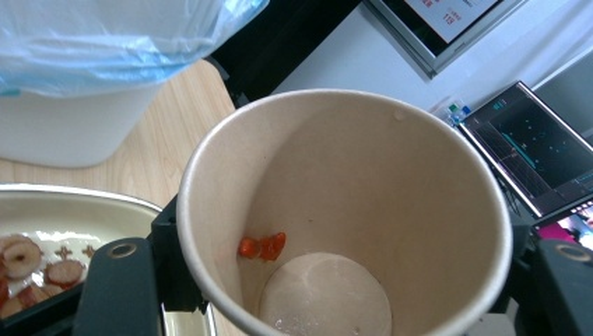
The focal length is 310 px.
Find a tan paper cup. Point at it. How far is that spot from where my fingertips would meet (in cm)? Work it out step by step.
Where the fingertips would meet: pixel (319, 185), depth: about 11.2 cm
Tan paper cup: pixel (330, 165), depth: about 11.6 cm
Ahead = object depth - fingertip depth = 11.6 - 11.2 = 0.4 cm
Right of the fingertips: about 0.4 cm
Down from the fingertips: about -0.7 cm
Straight-line distance = sqrt(ahead^2 + right^2 + down^2) = sqrt(0.4^2 + 0.4^2 + (-0.7)^2) = 0.9 cm
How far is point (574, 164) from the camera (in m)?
1.387
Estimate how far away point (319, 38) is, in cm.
157.6
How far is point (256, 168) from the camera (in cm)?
10.0
